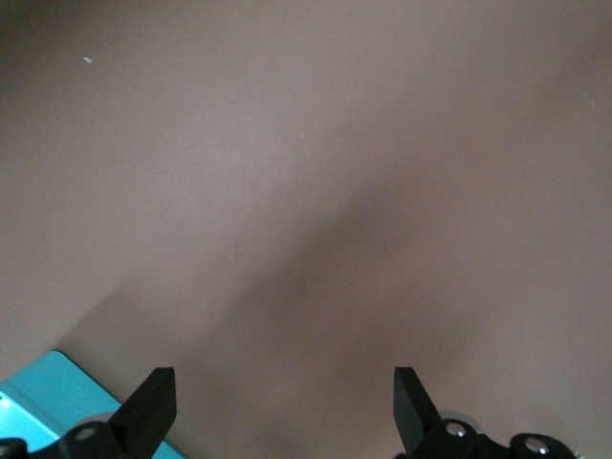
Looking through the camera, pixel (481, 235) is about 0.480 m away.
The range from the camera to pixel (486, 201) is 0.471 m.
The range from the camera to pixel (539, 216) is 0.477 m.
